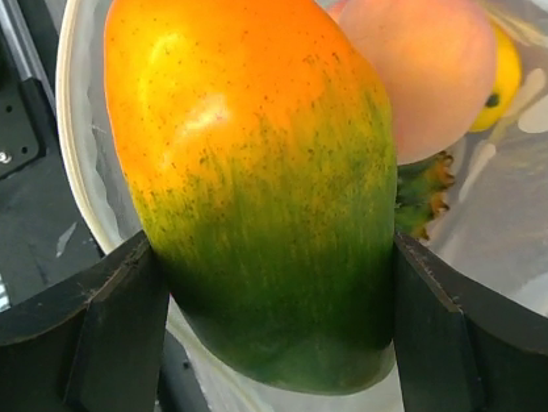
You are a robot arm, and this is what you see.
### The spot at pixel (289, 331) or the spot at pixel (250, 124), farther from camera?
The spot at pixel (289, 331)

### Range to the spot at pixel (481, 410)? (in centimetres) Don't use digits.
Eight centimetres

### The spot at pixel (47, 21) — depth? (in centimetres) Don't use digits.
Forty-five centimetres

